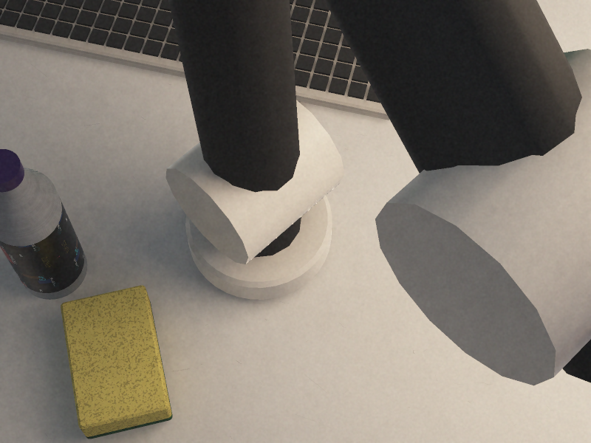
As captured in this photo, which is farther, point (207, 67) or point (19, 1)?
point (19, 1)

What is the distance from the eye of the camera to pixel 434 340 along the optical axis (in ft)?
2.977

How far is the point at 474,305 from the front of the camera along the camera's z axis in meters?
0.431

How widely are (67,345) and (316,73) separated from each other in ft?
1.181

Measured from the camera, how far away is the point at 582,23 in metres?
1.061

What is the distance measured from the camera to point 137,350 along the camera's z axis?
86.8cm

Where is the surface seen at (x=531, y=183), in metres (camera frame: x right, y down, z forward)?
(0.092, -0.015, 0.403)

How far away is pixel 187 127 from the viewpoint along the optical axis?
1.007m

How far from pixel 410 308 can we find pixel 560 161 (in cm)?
52.4

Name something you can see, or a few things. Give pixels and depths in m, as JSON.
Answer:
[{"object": "bottle", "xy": [38, 232], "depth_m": 0.816}]

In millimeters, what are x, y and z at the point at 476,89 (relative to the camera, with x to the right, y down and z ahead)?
(71, -52, 405)

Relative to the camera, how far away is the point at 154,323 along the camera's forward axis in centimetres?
90.6

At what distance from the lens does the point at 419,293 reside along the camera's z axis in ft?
1.540

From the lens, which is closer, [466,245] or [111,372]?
[466,245]

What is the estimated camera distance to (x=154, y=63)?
3.361ft

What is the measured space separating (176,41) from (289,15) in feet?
1.271

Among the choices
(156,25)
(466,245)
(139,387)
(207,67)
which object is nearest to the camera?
(466,245)

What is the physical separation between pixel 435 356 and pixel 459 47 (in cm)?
53.5
